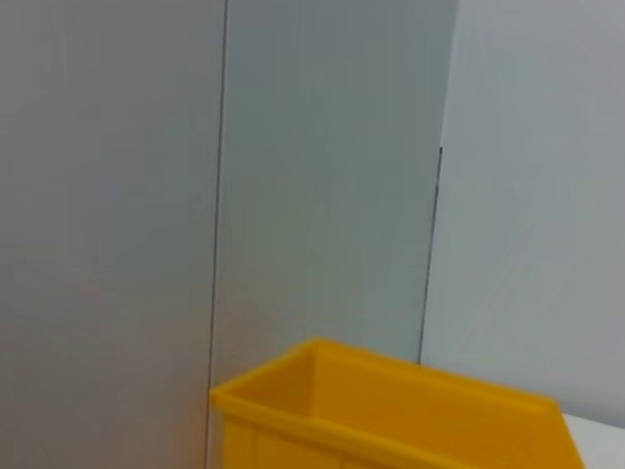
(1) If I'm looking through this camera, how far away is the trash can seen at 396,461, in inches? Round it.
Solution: Looks like 18 inches.
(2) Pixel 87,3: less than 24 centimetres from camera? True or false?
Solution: False
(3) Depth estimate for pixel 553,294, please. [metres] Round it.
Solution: Pixel 553,294 sits about 0.86 metres away.
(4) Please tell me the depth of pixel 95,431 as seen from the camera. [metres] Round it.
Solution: About 0.48 metres.
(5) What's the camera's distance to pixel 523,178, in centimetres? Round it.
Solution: 86 centimetres.
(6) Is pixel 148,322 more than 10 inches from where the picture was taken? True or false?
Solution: True
